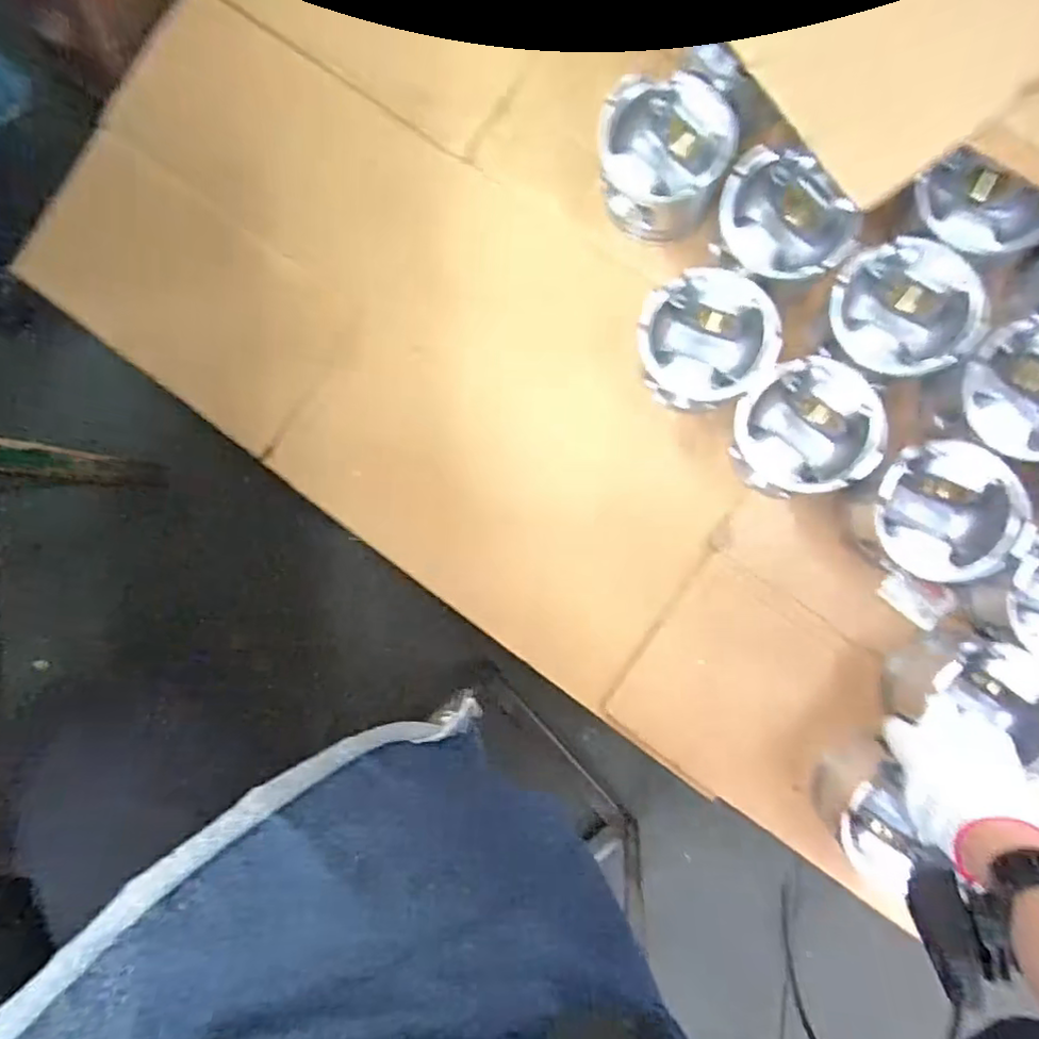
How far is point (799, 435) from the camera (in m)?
0.522
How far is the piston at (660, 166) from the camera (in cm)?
58.4
